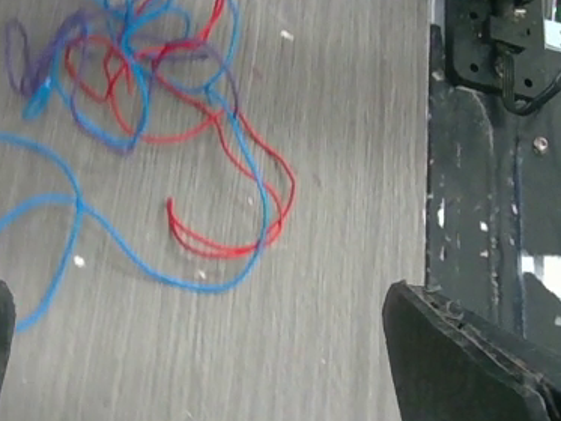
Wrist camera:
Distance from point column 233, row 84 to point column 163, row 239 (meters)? 0.103 meters or so.
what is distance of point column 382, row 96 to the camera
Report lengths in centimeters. Roughly 40.8 centimeters.
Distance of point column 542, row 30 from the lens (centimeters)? Estimated at 45.6 centimeters.
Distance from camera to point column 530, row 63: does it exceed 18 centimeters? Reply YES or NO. YES.
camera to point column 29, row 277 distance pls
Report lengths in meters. 0.304 meters from the camera.
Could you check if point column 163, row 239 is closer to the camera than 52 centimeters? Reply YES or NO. YES.
